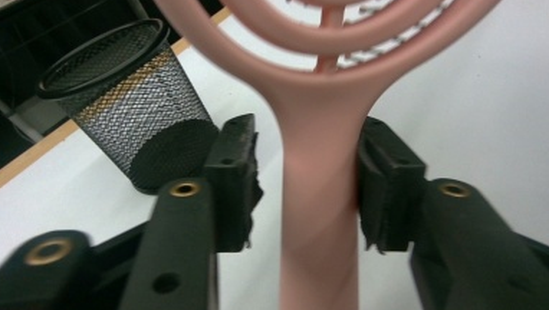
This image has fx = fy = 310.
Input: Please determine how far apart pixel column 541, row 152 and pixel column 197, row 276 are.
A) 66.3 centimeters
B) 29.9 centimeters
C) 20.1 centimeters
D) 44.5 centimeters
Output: C
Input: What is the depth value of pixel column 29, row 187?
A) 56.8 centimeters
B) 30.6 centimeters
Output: B
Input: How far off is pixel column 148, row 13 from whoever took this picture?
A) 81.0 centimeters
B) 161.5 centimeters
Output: B
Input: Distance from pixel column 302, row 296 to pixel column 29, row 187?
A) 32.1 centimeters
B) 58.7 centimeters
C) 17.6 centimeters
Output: A
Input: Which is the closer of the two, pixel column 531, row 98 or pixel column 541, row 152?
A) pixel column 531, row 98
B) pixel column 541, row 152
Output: B
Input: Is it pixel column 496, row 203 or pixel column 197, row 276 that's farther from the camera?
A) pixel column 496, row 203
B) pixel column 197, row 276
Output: A
